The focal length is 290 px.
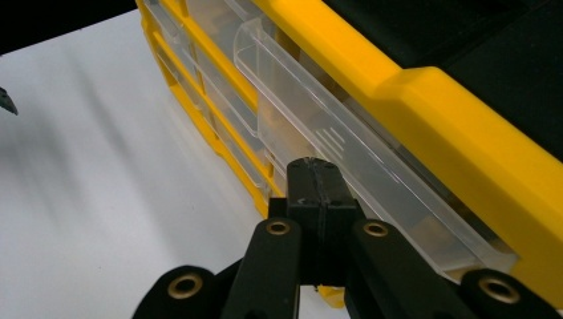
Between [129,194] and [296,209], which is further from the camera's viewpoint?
[129,194]

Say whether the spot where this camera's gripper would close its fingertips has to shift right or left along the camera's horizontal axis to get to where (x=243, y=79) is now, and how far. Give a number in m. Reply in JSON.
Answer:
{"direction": "left", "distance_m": 0.036}

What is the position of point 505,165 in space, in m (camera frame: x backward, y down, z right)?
(-0.069, 0.002, 0.054)

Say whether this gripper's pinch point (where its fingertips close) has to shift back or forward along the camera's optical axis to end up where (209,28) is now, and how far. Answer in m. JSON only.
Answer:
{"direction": "forward", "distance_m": 0.101}

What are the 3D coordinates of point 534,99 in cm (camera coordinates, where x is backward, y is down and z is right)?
(-7.9, -1.7, 7.0)

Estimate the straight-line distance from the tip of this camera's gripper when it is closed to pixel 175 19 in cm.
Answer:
20.6

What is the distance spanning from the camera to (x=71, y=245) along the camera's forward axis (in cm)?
35.4

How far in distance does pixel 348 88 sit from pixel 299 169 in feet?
0.133

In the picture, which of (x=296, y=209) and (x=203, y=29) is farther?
(x=203, y=29)

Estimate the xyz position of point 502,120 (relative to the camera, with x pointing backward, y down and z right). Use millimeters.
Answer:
(-75, -10, 58)

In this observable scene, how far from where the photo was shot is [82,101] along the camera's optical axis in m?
0.447

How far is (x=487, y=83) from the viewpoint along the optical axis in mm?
81

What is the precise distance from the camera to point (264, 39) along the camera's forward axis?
0.127 m

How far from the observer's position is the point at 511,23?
94 mm

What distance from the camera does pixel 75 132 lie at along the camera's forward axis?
1.386 ft

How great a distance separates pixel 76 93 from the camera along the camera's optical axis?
453 millimetres

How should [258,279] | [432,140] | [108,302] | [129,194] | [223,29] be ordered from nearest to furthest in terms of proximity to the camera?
[258,279] → [432,140] → [223,29] → [108,302] → [129,194]

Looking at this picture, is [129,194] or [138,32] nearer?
[129,194]

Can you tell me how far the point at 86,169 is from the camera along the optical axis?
1.308 ft

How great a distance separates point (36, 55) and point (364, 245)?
2.051 ft

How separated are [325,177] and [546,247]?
2.45 inches

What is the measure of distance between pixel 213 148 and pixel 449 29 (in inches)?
13.48

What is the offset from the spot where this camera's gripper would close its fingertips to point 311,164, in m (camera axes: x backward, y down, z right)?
(-0.021, -0.004, 0.005)

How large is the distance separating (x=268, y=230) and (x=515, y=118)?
71 mm

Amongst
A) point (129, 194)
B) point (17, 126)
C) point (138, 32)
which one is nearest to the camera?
point (129, 194)

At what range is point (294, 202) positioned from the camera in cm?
8.5

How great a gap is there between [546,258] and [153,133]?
447 mm
